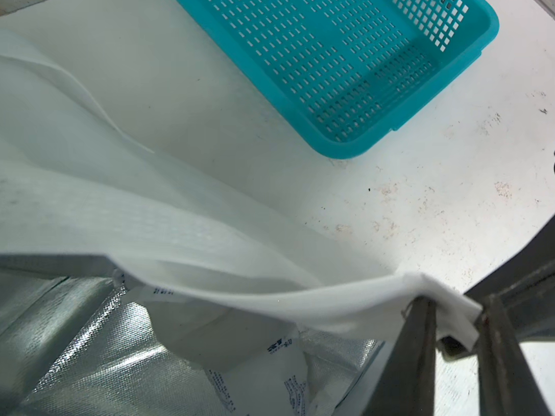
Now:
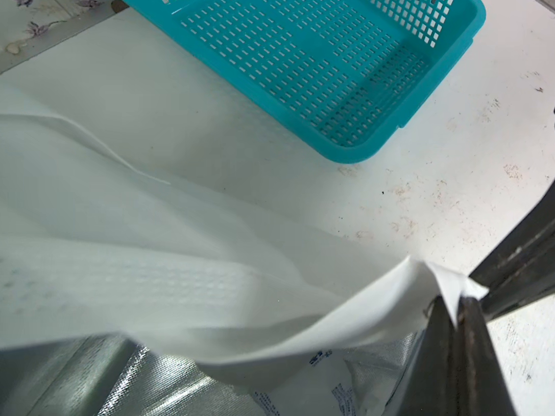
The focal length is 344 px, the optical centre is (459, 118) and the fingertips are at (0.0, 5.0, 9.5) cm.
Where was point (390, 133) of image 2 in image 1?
[383, 134]
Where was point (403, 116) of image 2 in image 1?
[398, 119]
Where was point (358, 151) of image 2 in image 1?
[348, 148]
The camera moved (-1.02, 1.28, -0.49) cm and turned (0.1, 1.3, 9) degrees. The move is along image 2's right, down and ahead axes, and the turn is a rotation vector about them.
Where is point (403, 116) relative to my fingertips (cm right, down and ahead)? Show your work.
In image 1: (398, 119)
Lens distortion: small
Without the rotation = (398, 119) rotated by (-0.1, -1.3, -9) degrees = (391, 130)
Parallax in y = 130 − 116 = 14 px
Pixels from centre = 130 − 118 = 12 px
Depth = (focal length × move down − pixels from centre × move ahead) / parallax = (344 × 1.28 − 12 × (-0.49)) / 14 = (440.32 − (-5.88)) / 14 = 446.2 / 14 = 31.9 cm
Right of the camera = (x − centre x) × depth / focal length = (403 − 459) × 31.9 / 344 = -5.2 cm
Down from the camera = (y − centre y) × depth / focal length = (116 − 118) × 31.9 / 344 = -0.2 cm
Offset = (right, down, depth) − fingertips = (-5.2, -0.2, 31.9) − (0.0, 5.0, 9.5) = (-5.2, -5.2, 22.4) cm
Between the fingers? no
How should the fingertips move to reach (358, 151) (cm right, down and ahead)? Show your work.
In image 1: (348, 148)
Lens distortion: small
Without the rotation = (348, 148) rotated by (-0.1, -1.3, -9) degrees = (346, 167)
Parallax in y = 167 − 151 = 16 px
Pixels from centre = 167 − 118 = 49 px
Depth = (focal length × move down − pixels from centre × move ahead) / parallax = (344 × 1.28 − 49 × (-0.49)) / 16 = (440.32 − (-24.01)) / 16 = 464.33 / 16 = 29.0 cm
Right of the camera = (x − centre x) × depth / focal length = (358 − 459) × 29.0 / 344 = -8.5 cm
Down from the camera = (y − centre y) × depth / focal length = (151 − 118) × 29.0 / 344 = 2.8 cm
Offset = (right, down, depth) − fingertips = (-8.5, 2.8, 29.0) − (0.0, 5.0, 9.5) = (-8.5, -2.2, 19.5) cm
Between the fingers? no
